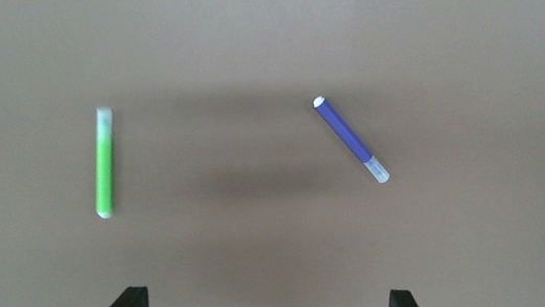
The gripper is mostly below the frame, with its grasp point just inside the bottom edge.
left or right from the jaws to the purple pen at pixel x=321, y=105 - right
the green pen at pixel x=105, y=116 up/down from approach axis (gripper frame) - up: 7 cm
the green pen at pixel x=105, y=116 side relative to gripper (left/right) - left
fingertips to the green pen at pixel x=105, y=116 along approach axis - 31 cm
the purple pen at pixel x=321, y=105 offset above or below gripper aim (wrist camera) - up: 8 cm
